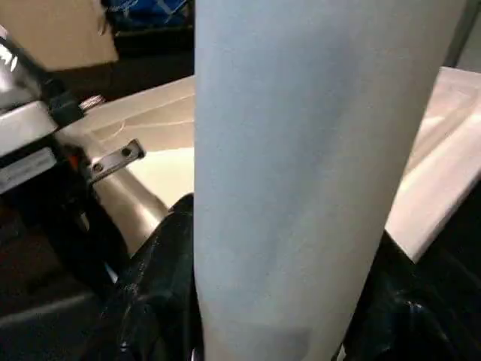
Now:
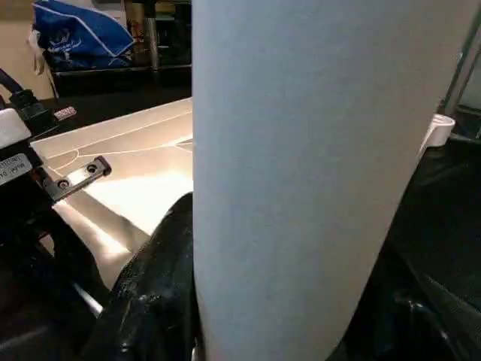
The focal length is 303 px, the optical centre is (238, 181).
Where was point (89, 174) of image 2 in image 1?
[124, 157]
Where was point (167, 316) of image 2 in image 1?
on the gripper
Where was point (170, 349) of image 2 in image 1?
on the gripper
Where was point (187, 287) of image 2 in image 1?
on the gripper
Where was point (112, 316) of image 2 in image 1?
on the gripper
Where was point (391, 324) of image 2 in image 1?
on the gripper
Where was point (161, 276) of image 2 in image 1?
on the gripper
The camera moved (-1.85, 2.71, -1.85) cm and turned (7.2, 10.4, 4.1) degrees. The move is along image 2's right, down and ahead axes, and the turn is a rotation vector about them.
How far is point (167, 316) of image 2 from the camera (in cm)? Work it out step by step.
Match in image 1: it moves with the camera, so can't triangulate
Depth ≈ 5.9 cm
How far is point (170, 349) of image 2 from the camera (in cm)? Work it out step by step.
Match in image 1: it moves with the camera, so can't triangulate
Depth ≈ 6.1 cm
